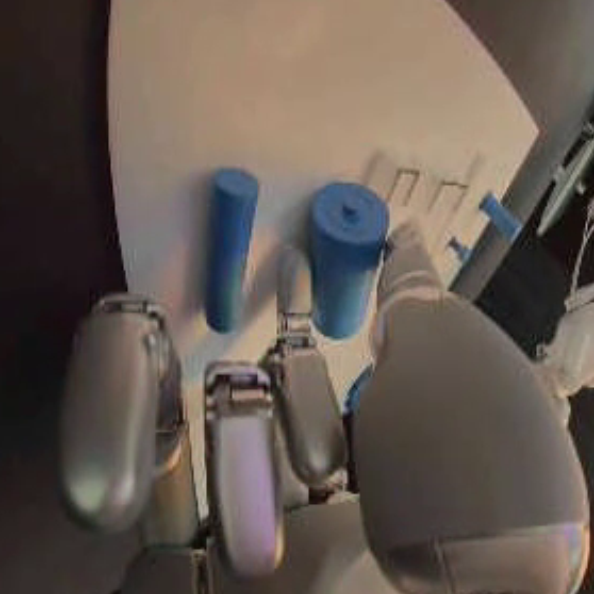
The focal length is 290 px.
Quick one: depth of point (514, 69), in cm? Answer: 14.1
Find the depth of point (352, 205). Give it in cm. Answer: 11.8
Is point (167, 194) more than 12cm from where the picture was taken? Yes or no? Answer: no
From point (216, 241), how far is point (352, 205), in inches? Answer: 2.3
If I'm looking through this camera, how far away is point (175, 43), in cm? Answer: 6.0
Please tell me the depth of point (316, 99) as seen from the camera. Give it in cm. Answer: 9.3
